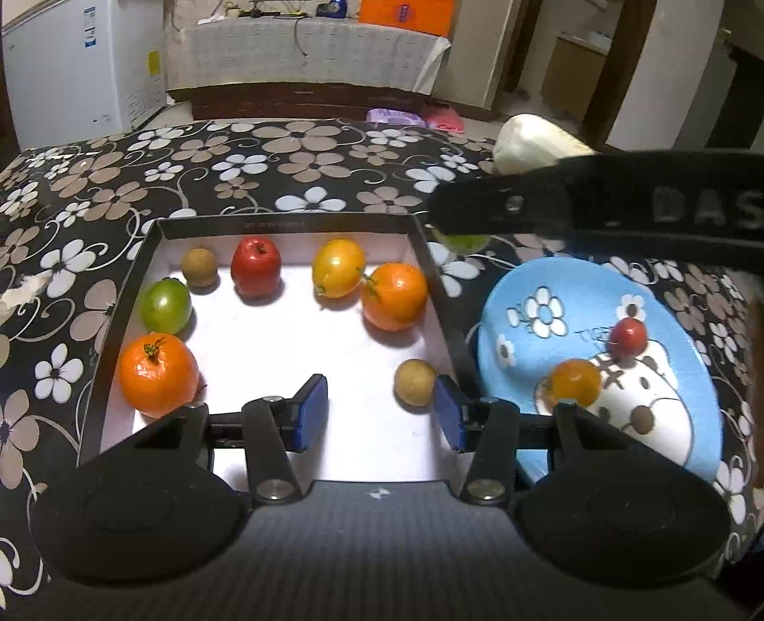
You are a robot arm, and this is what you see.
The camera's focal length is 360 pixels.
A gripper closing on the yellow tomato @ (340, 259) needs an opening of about 31 mm.
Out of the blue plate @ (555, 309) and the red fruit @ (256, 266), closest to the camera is the red fruit.
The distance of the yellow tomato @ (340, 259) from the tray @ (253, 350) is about 73 mm.
